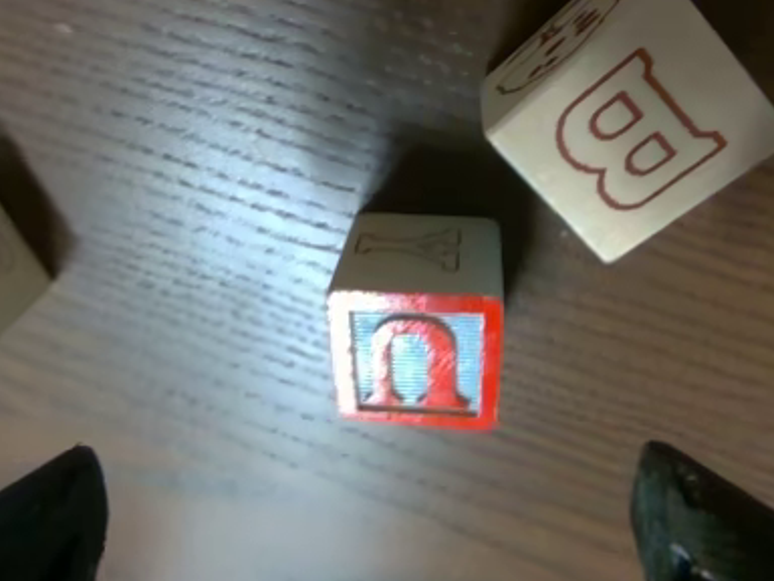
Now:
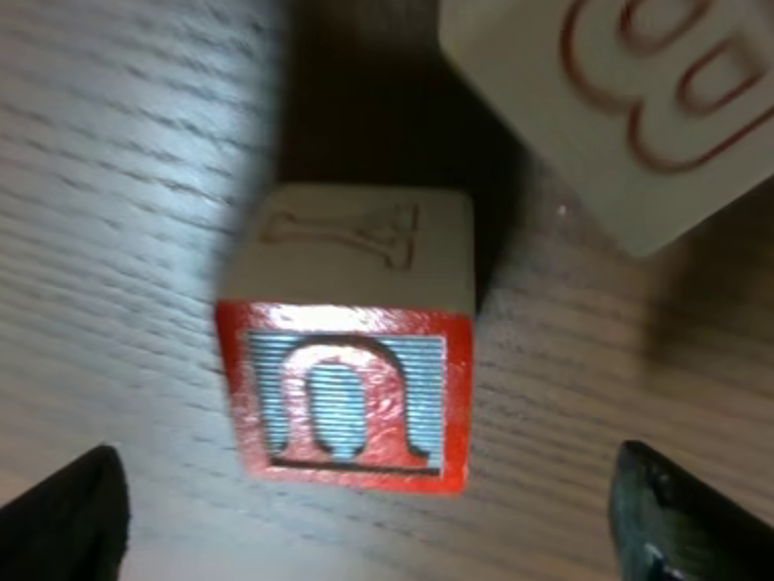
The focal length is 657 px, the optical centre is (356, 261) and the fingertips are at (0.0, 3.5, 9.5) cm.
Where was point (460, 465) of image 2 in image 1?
[492, 407]
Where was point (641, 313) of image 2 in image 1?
[619, 306]
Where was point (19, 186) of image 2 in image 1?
[167, 212]
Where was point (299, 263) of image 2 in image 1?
[381, 267]
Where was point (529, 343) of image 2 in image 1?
[540, 331]
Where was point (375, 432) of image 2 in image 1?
[434, 384]
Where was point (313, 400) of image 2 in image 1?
[392, 360]
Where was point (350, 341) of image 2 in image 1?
[419, 318]
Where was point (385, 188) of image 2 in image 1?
[439, 217]
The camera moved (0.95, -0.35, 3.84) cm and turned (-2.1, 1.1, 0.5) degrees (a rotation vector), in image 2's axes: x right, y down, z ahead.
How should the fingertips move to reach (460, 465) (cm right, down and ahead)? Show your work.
Same point in image 1: (492, 407)
Lens distortion: small
Corrected for the turn = (492, 407) rotated by (2.1, -1.1, -0.5) degrees = (479, 380)
Shift in y = 380 − 465 = -85 px
Pixels from centre = 380 − 261 = 119 px
Depth = (focal length × move down − pixels from centre × move ahead) ÷ shift = (657 × (-0.35) − 119 × 3.84) ÷ (-85) = (-229.95 − 456.96) ÷ (-85) = -686.91 ÷ (-85) = 8.1 cm
Right of the camera = (x − centre x) × depth ÷ focal length = (460 − 356) × 8.1 ÷ 657 = 1.3 cm
Down from the camera = (y − centre y) × depth ÷ focal length = (465 − 261) × 8.1 ÷ 657 = 2.5 cm
Offset = (right, down, depth) − fingertips = (1.3, 2.5, 8.1) − (0.0, 3.5, 9.5) = (1.3, -1.0, -1.4) cm
Is that point where the fingertips would close? maybe
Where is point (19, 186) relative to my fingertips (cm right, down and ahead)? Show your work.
Same point in image 1: (167, 212)
Lens distortion: small
Corrected for the turn = (167, 212) rotated by (2.1, -1.1, -0.5) degrees = (152, 189)
Shift in x = 152 − 19 = 133 px
Pixels from centre = 152 − 356 = -204 px
Depth = (focal length × move right − pixels from centre × move ahead) ÷ shift = (657 × 0.95 − (-204) × 3.84) ÷ 133 = (624.15 − (-783.36)) ÷ 133 = 1407.51 ÷ 133 = 10.6 cm
Right of the camera = (x − centre x) × depth ÷ focal length = (19 − 356) × 10.6 ÷ 657 = -5.4 cm
Down from the camera = (y − centre y) × depth ÷ focal length = (186 − 261) × 10.6 ÷ 657 = -1.2 cm
Offset = (right, down, depth) − fingertips = (-5.4, -1.2, 10.6) − (0.0, 3.5, 9.5) = (-5.4, -4.7, 1.1) cm
Is that point where the fingertips would close? no
